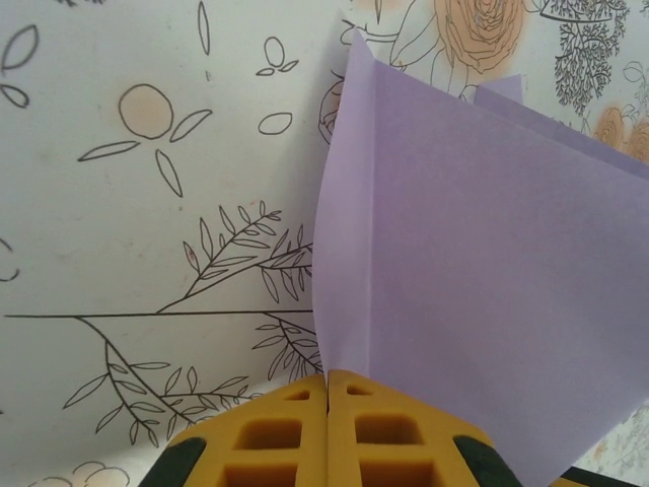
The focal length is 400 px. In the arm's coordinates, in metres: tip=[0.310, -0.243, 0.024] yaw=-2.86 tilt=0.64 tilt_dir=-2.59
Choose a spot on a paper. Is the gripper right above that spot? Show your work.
Paper: at (494, 301)
Spot straight below the gripper: (295, 364)
Offset right in the picture ~ 0.046 m
Offset up in the picture ~ 0.015 m
Picture right, in the arm's axes = (cos(yaw), sin(yaw)) = (cos(-2.86), sin(-2.86)) = (-0.961, -0.278)
Picture up, in the arm's axes = (-sin(yaw), cos(yaw)) = (0.278, -0.961)
Move = offset right * picture right + offset up * picture up = 0.046 * (-0.961, -0.278) + 0.015 * (0.278, -0.961) = (-0.040, -0.027) m
New position = tip + move = (0.310, -0.243) + (-0.040, -0.027) = (0.270, -0.270) m
Length of the move = sqrt((-0.040)**2 + (-0.027)**2) = 0.048 m
Lined up (within 0.02 m)? 0.048 >= 0.02, so no
